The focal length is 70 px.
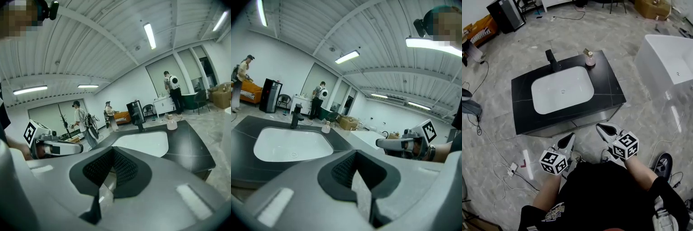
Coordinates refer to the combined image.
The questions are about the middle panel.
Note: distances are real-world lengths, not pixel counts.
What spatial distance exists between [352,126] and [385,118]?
237.4cm

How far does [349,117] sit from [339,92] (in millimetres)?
1690

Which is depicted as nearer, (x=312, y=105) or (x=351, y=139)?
(x=351, y=139)

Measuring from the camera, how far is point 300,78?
8.437 feet

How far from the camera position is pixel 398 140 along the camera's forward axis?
0.465 ft

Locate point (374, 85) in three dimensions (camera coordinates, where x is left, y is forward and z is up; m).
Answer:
(-1.605, 3.558, 1.739)

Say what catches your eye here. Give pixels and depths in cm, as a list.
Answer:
- bottle (325, 128): 60.2 cm

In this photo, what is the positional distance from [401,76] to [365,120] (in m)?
3.716

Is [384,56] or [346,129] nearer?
[384,56]

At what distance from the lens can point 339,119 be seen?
152.56 inches

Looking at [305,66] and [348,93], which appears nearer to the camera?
[305,66]

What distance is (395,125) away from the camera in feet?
11.718

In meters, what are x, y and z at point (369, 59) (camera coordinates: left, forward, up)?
(-0.733, 1.840, 1.904)

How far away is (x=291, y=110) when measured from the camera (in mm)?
2343

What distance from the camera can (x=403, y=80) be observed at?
188.6cm

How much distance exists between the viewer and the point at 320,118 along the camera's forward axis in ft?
10.428

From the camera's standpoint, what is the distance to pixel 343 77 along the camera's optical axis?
12.536 feet

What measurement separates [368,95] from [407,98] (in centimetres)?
260.1
